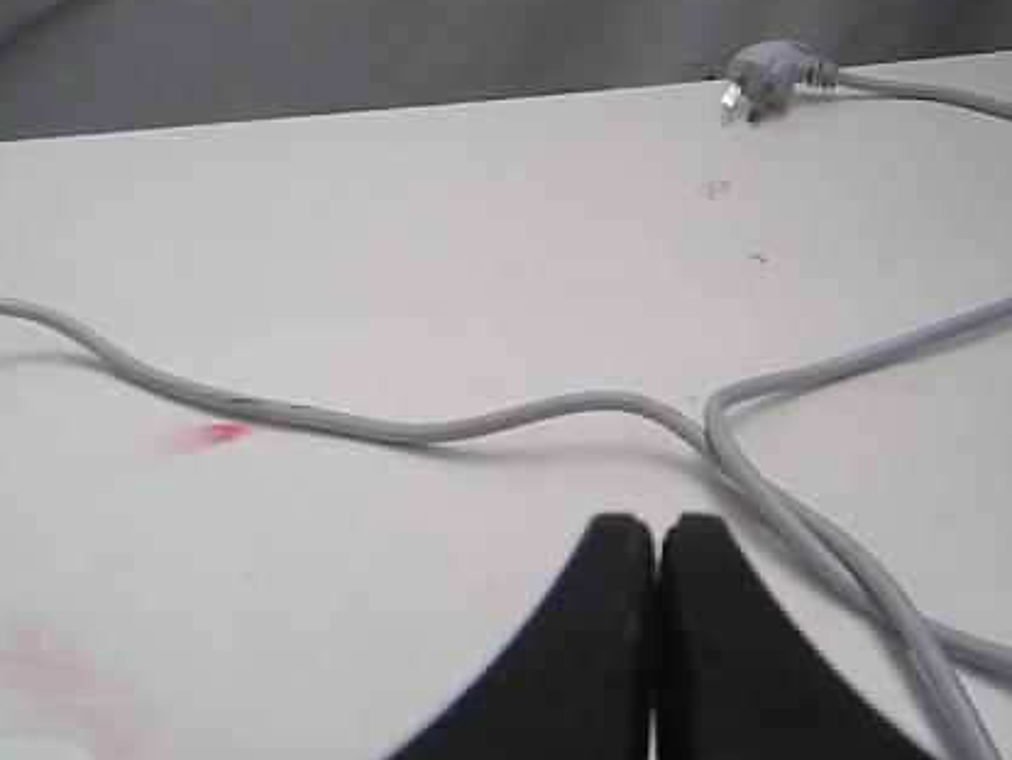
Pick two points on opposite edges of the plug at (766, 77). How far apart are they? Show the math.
Actual span ≈ 5.6 cm
Edge pixels: (722, 97), (818, 54)
Span in the image = √((818 - 722)² + (97 - 54)²) = 105 px
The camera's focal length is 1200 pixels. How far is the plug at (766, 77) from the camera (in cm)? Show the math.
Distance from the camera = focal length · actual span / span in the image = 1200 · 5.6 / 105 = 64.0 cm
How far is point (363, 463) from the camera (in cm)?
40.9
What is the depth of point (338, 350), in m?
0.472
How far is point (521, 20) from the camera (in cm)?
94.0
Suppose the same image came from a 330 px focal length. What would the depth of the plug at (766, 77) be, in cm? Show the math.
Distance from the camera = focal length · actual span / span in the image = 330 · 5.6 / 105 = 17.6 cm
